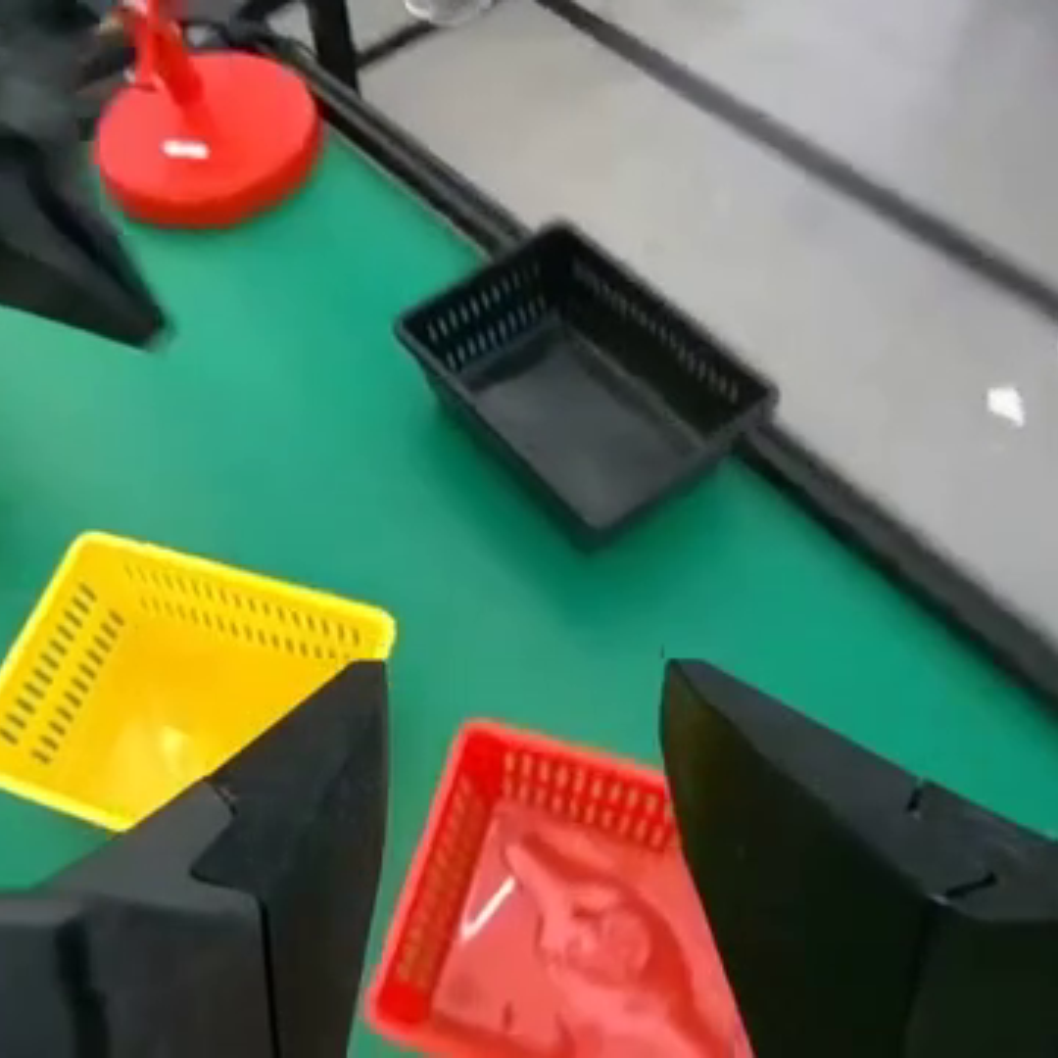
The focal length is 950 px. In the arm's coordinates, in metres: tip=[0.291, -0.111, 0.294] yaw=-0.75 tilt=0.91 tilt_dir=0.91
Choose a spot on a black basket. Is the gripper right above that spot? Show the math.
Black basket: at (577, 368)
Going straight down, the gripper lands at: (545, 982)
Error right in the image: about 0.034 m
Error up in the image: about 0.290 m
Image right, in the arm's axes = (cos(yaw), sin(yaw)) = (cos(-0.75), sin(-0.75)) = (0.732, -0.682)
Image up, in the arm's axes = (-sin(yaw), cos(yaw)) = (0.682, 0.732)
Move = error right * image right + error up * image up = 0.034 * (0.732, -0.682) + 0.290 * (0.682, 0.732) = (0.223, 0.189) m
Goal = tip + move = (0.291, -0.111) + (0.223, 0.189) = (0.514, 0.078) m
Length of the move = sqrt(0.223^2 + 0.189^2) = 0.292 m
Lined up (within 0.02 m)? 0.292 >= 0.02, so no
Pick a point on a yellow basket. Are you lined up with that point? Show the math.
Yellow basket: at (177, 648)
Going straight down, the gripper lands at: (545, 982)
Error right in the image: about -0.161 m
Error up in the image: about 0.143 m
Image right, in the arm's axes = (cos(yaw), sin(yaw)) = (cos(-0.75), sin(-0.75)) = (0.732, -0.682)
Image up, in the arm's axes = (-sin(yaw), cos(yaw)) = (0.682, 0.732)
Move = error right * image right + error up * image up = -0.161 * (0.732, -0.682) + 0.143 * (0.682, 0.732) = (-0.020, 0.214) m
Goal = tip + move = (0.291, -0.111) + (-0.020, 0.214) = (0.271, 0.103) m
Length of the move = sqrt((-0.020)^2 + 0.214^2) = 0.215 m
Lined up (within 0.02 m)? 0.215 >= 0.02, so no
